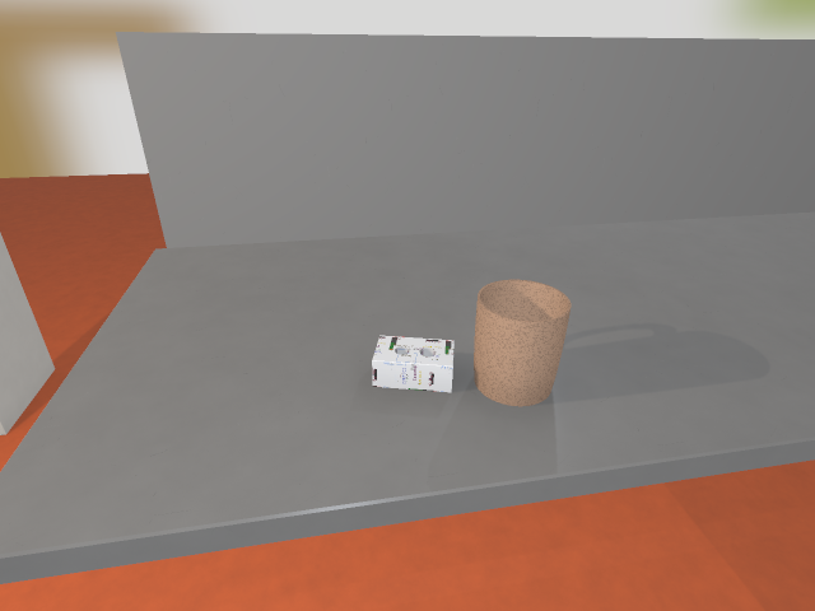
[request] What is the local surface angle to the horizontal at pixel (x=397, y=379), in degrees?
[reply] 90
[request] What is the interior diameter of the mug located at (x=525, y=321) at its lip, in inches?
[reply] 3.2
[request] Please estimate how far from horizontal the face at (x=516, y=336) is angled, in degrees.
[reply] 90
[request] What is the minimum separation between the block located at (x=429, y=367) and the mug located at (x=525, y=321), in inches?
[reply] 0.8
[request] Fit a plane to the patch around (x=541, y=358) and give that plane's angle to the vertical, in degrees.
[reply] 2
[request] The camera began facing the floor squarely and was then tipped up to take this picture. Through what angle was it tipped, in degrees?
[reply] 62
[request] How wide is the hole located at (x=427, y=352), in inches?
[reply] 0.6
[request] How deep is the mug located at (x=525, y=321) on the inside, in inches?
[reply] 3.6
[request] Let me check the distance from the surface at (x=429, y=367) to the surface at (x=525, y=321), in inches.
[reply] 4.2
